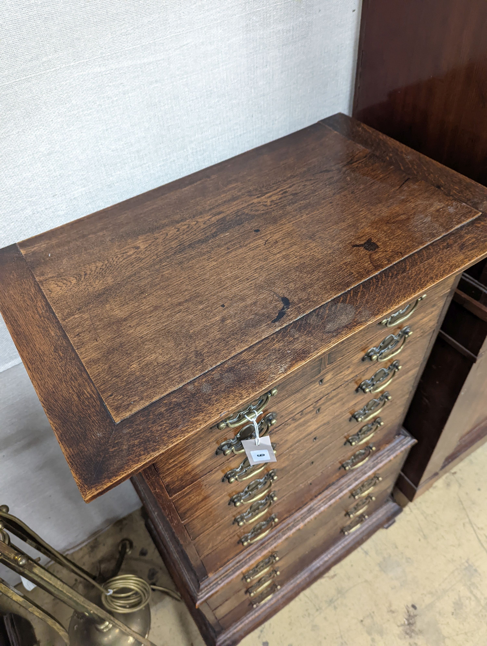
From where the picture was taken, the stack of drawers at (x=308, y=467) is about 1242 millimetres away.
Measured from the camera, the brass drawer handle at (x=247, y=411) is 936 millimetres away.
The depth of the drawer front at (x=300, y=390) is 1022 millimetres.
